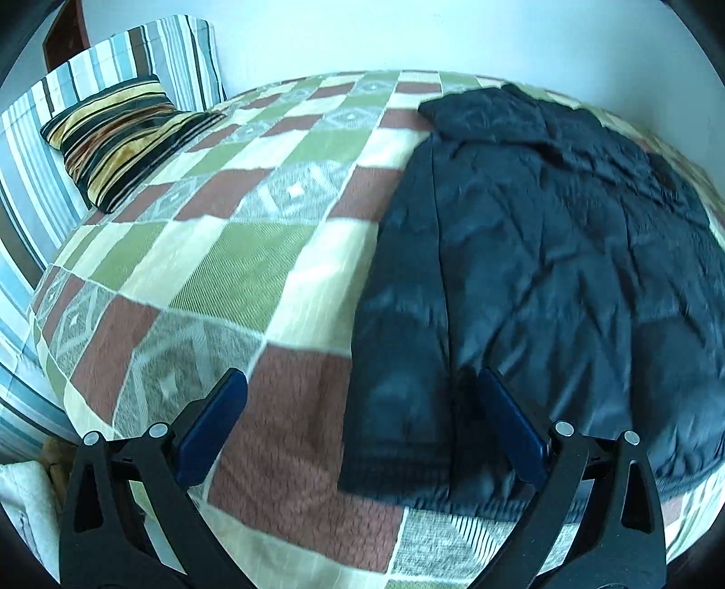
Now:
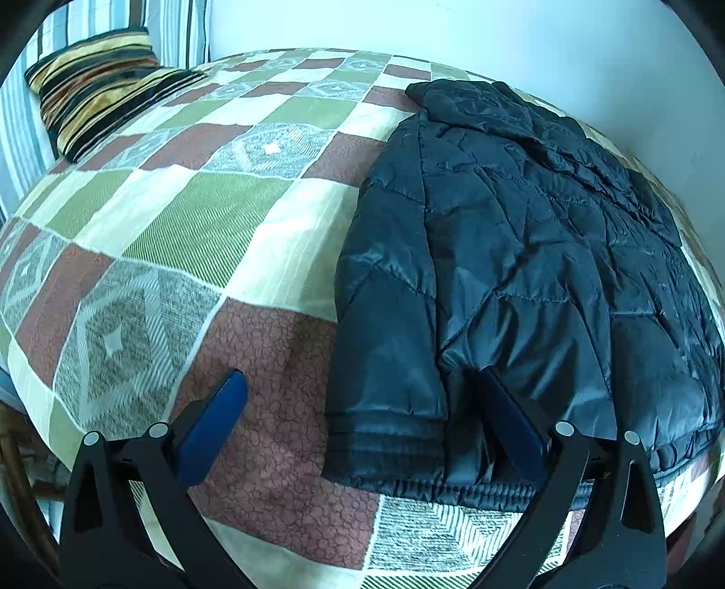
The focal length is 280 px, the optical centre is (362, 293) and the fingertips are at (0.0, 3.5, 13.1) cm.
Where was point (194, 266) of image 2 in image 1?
[235, 314]
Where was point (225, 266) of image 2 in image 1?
[263, 313]
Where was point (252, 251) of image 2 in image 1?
[286, 297]
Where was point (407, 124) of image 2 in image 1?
[421, 149]
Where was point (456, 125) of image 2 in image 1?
[468, 142]
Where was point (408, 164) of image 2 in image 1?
[422, 196]
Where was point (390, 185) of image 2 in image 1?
[404, 221]
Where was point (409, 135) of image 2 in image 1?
[423, 162]
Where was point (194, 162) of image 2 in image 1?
[224, 211]
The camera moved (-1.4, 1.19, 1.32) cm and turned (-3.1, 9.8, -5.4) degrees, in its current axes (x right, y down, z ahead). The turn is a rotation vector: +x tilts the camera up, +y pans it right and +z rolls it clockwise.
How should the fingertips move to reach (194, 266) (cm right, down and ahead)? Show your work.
In image 1: (235, 314)
Lens distortion: too large to triangulate
Depth by eye ≈ 13.9 cm
Right of the camera ≈ -9.7 cm
Down from the camera ≈ -1.6 cm
Offset = (right, down, depth) − fingertips = (-9.7, -1.6, 13.9) − (0.0, 3.5, 13.1) = (-9.7, -5.1, 0.8) cm
Between the fingers? no
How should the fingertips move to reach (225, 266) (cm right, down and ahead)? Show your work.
In image 1: (263, 313)
Lens distortion: too large to triangulate
Depth by eye ≈ 14.2 cm
Right of the camera ≈ -7.6 cm
Down from the camera ≈ -1.5 cm
Offset = (right, down, depth) − fingertips = (-7.6, -1.5, 14.2) − (0.0, 3.5, 13.1) = (-7.6, -5.0, 1.1) cm
Between the fingers? no
